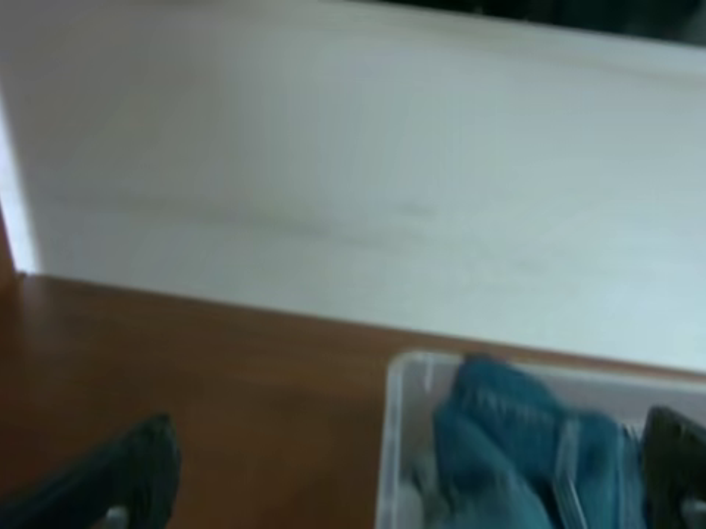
Pointing the TCP at the jeans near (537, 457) means moving it in the image down.
The forward distance from the fingertips along the tool axis to the jeans is 167 mm.
To be in line with the jeans, the fingertips should slide 86 mm to the right.
